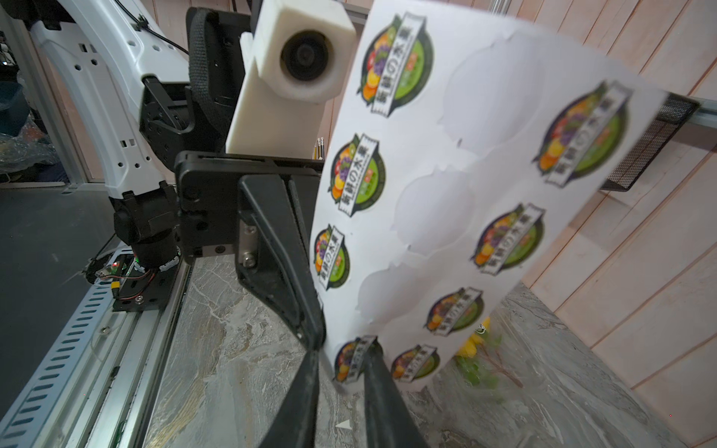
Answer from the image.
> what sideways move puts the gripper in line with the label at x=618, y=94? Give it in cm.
5 to the right
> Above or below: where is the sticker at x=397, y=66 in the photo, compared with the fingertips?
above
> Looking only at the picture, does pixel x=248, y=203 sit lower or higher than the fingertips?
higher
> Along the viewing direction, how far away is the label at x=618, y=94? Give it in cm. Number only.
5
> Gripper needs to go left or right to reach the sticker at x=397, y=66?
right
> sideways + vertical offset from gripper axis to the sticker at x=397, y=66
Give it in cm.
1 to the right, 9 up
